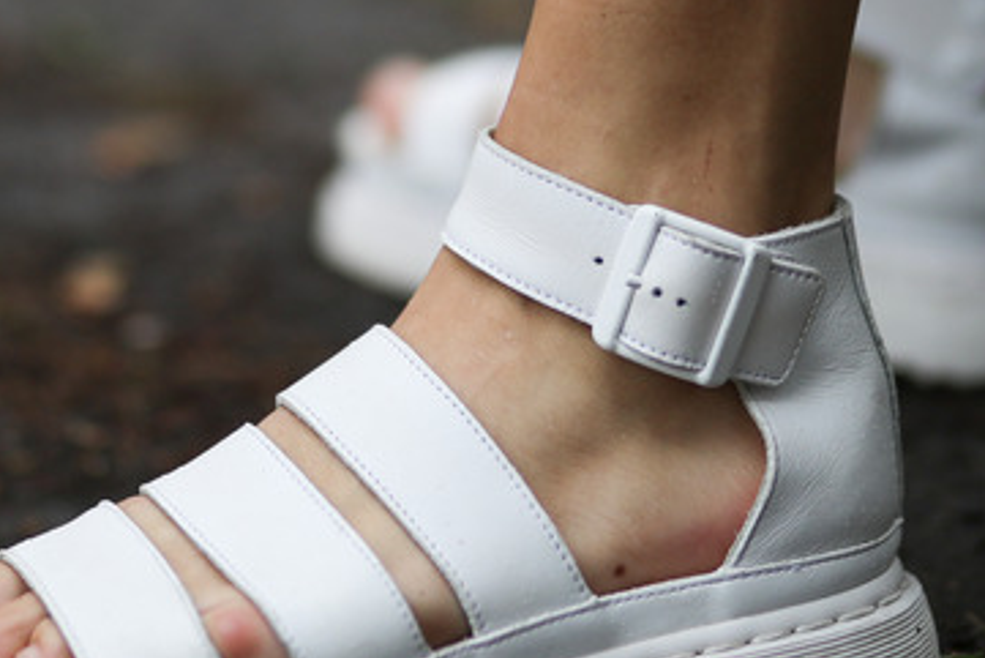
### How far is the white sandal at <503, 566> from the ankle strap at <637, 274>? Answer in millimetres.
75 mm or so.

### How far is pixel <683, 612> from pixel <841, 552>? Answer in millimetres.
42 mm or so.

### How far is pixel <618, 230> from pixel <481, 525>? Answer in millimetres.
76 mm or so.

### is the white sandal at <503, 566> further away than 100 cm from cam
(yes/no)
No

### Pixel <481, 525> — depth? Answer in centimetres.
Roughly 75.1 cm from the viewpoint.

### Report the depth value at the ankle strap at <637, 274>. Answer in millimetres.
Looks like 748 mm.

